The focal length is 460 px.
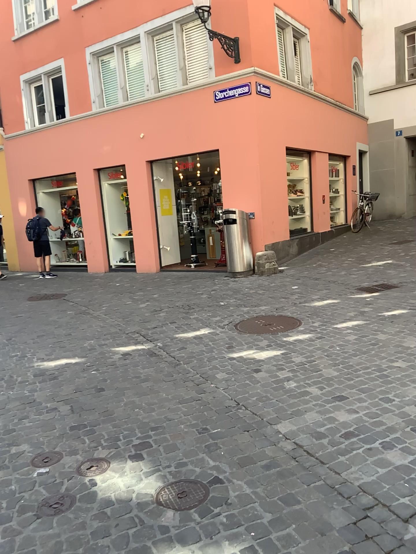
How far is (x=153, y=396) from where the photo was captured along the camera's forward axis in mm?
3449

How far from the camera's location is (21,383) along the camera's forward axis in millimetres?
3912

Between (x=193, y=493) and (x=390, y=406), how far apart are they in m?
1.40

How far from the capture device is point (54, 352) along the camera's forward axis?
4.78 m

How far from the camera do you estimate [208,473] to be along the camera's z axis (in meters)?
2.36

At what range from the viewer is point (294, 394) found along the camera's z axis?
3.27 m

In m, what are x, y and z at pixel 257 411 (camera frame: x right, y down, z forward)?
(0.32, 0.90, 3.06)

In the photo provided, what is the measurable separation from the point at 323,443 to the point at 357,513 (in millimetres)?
592

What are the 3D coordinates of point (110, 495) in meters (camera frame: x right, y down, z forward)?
(-0.47, 1.06, 2.22)

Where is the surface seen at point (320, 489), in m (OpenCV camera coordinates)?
(0.52, 1.00, 2.17)

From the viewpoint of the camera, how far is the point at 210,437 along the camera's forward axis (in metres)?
2.76

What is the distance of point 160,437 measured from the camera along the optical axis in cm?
279

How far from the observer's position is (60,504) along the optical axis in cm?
218

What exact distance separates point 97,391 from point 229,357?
4.07ft

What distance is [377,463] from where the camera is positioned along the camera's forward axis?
2.33 metres

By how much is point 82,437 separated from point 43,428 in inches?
13.2
